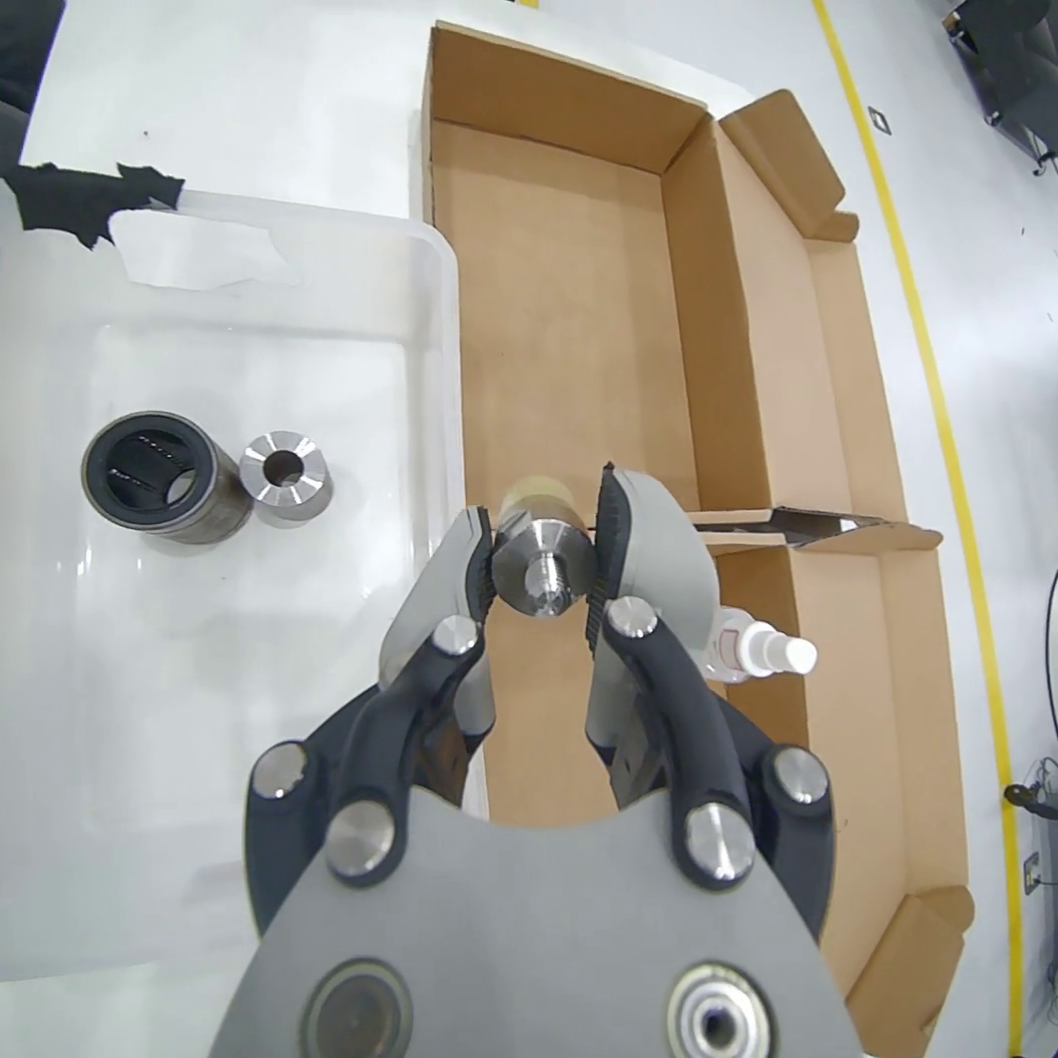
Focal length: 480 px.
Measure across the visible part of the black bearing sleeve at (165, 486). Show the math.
True span ≈ 5.1 cm
Opposite edges: (155, 534), (182, 418)
Span in pixels = sqrt((182 - 155)^2 + (534 - 418)^2) = 119 px
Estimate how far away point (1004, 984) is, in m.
1.336
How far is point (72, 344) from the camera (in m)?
0.247
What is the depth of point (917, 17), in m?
2.190
